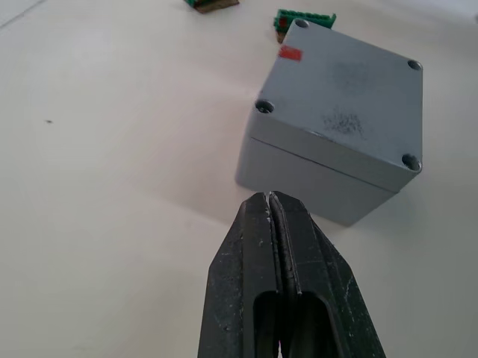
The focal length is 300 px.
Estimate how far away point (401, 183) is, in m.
0.115
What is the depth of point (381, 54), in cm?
14.7
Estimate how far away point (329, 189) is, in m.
0.132
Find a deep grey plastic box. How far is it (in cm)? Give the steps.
Position in the image: (332, 138)
Edges: (258, 98), (421, 158)
Apparent span = sqrt((421 - 258)^2 + (158 - 98)^2) = 174 px
True span ≈ 6.7 cm
Depth = focal length * true span / apparent span = 300 * 6.7 / 174 = 11.6 cm
